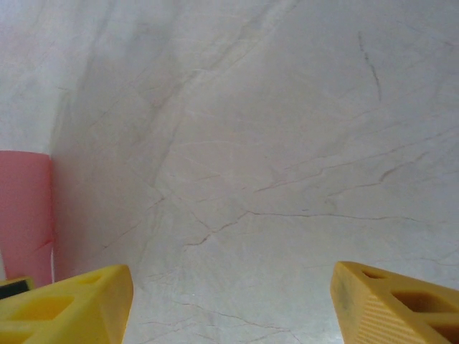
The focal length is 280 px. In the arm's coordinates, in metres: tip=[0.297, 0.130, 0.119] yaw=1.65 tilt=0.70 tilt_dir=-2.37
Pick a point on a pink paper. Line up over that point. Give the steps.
Pink paper: at (26, 214)
Where the gripper would land: (307, 233)
Gap right in the picture ≈ -0.296 m
Gap up in the picture ≈ 0.004 m
Picture right, in the arm's axes = (cos(yaw), sin(yaw)) = (cos(1.65), sin(1.65)) = (-0.079, 0.997)
Picture up, in the arm's axes = (-sin(yaw), cos(yaw)) = (-0.997, -0.079)
Move = gap right × picture right + gap up × picture up = -0.296 × (-0.079, 0.997) + 0.004 × (-0.997, -0.079) = (0.019, -0.295) m
Target = tip + move = (0.297, 0.130) + (0.019, -0.295) = (0.316, -0.165) m
Distance to move = √(0.019² + (-0.295)²) = 0.296 m
Already lined up (within 0.02 m)? 0.296 ≥ 0.02, so no
